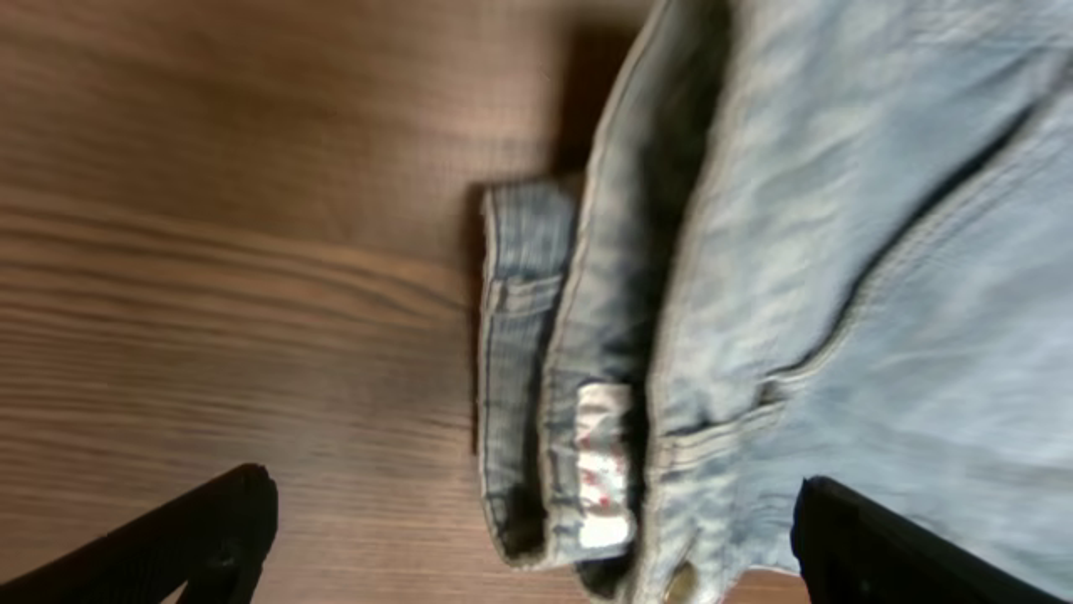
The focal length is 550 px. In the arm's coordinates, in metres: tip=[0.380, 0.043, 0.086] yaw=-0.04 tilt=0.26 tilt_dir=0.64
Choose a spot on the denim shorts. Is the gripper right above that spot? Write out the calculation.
Denim shorts: at (896, 336)
Spot straight below the gripper: (480, 332)
Offset right in the picture: about 0.167 m
Offset up in the picture: about -0.014 m
Picture right, in the arm's axes = (cos(yaw), sin(yaw)) = (cos(-0.04), sin(-0.04)) = (0.999, -0.040)
Picture up, in the arm's axes = (-sin(yaw), cos(yaw)) = (0.040, 0.999)
Move = offset right * picture right + offset up * picture up = 0.167 * (0.999, -0.040) + (-0.014) * (0.040, 0.999) = (0.166, -0.021) m
Goal = tip + move = (0.380, 0.043) + (0.166, -0.021) = (0.546, 0.022) m
Distance to move = sqrt(0.166^2 + (-0.021)^2) = 0.167 m
Lined up (within 0.02 m)? 0.167 >= 0.02, so no
